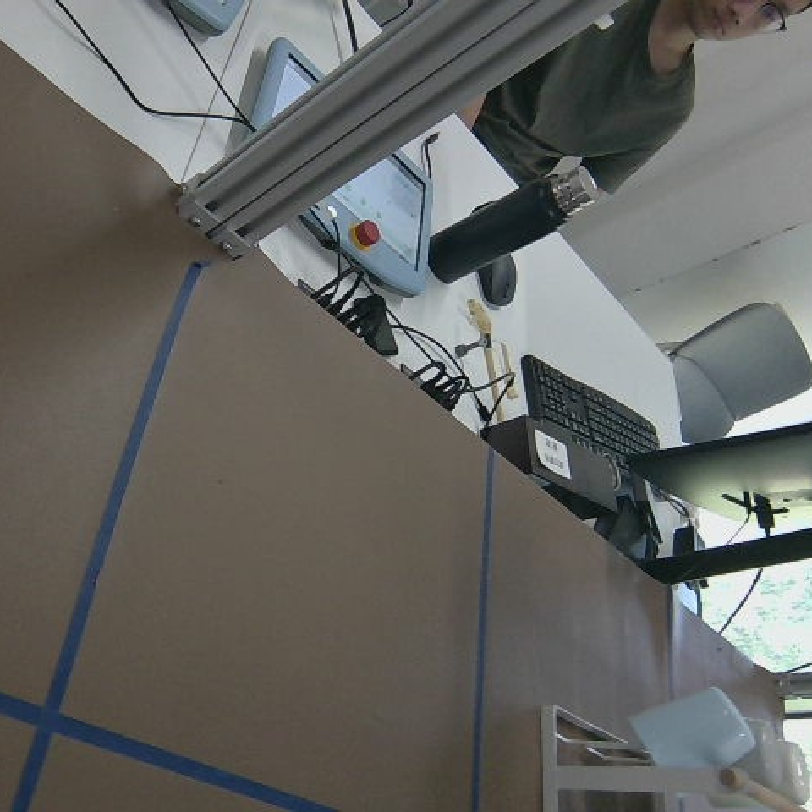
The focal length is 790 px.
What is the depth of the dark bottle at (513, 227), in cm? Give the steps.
True size ≈ 6.5 cm
Endpoints: (500, 200), (522, 246)
Size in the image = √((522 - 500)² + (246 - 200)²) = 51 px
Depth = focal length × true size / size in the image = 790 × 6.5 / 51 = 100.7 cm
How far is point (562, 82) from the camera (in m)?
1.573
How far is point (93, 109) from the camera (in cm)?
73.4
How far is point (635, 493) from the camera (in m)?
1.219
